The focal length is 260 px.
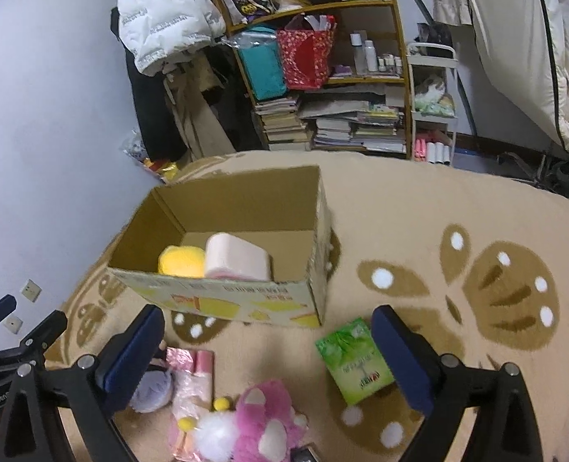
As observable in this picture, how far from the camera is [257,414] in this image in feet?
0.55

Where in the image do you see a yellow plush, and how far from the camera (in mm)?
(181, 259), 304 mm

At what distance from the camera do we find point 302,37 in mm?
710

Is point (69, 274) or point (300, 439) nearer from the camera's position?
point (300, 439)

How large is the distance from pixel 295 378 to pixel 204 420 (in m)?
0.10

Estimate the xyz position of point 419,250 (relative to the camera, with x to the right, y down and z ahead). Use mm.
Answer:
(173, 24, 295)

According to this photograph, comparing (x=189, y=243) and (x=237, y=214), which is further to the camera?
(x=189, y=243)

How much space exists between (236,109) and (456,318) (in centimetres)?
122.8

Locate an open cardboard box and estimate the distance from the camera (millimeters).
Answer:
[222,295], 228 millimeters

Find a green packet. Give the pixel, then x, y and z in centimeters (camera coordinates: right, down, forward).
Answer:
(355, 361), at (6.6, 11.7, 20.4)

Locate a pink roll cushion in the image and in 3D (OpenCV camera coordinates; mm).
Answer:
(236, 258), at (-52, 30, 275)

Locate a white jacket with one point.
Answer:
(164, 13)

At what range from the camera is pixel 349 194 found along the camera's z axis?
1.301 feet

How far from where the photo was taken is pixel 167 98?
0.92 m

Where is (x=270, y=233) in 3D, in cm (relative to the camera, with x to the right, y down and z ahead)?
(-2.1, 0.4, 36.8)

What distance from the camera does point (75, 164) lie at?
0.85 metres

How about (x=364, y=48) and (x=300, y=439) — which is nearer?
(x=300, y=439)

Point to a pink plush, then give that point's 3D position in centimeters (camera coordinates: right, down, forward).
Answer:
(265,435), at (-1.2, 16.3, 15.5)

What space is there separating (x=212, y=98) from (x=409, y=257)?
109.8 cm

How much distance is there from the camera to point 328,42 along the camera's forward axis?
728mm

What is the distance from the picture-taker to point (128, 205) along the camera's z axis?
1.17 m

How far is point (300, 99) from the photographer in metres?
1.03

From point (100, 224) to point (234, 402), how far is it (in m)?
1.20
